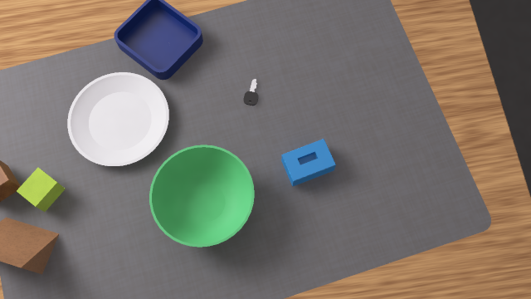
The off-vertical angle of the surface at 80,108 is 66 degrees.
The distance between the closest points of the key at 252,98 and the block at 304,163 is 8.9 cm.
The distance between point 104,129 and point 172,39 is 16.5 cm.
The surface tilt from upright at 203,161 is 36 degrees.
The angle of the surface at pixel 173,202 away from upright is 49 degrees.
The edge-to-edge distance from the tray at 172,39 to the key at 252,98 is 9.5 cm.
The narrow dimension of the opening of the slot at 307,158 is 1.0 cm.
